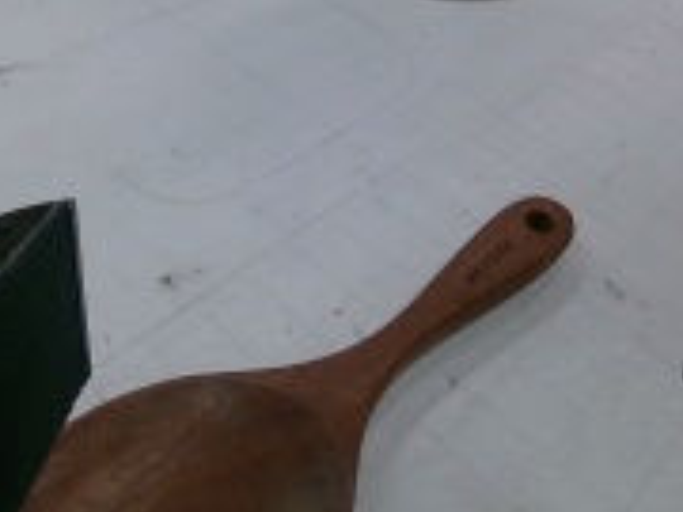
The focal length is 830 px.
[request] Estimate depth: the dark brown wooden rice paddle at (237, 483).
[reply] In camera coordinates, the dark brown wooden rice paddle at (237, 483) has a depth of 196mm.
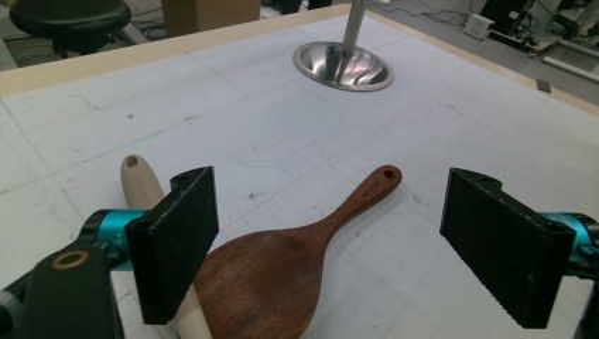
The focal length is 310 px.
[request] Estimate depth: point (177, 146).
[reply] In camera coordinates, point (177, 146) has a depth of 279mm.
